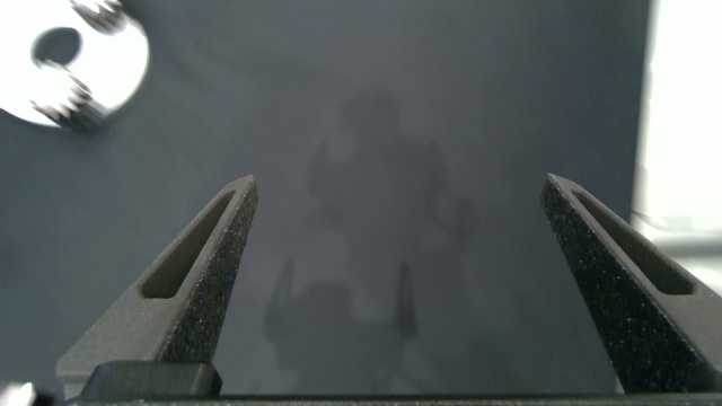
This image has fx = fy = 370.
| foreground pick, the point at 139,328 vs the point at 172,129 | the point at 139,328 |
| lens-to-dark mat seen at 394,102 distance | 36.8 centimetres |
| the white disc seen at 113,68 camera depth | 33.2 centimetres |
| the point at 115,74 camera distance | 33.1 centimetres |
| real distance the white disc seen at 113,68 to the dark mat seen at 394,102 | 26.3 centimetres |
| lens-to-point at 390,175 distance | 35.4 centimetres |
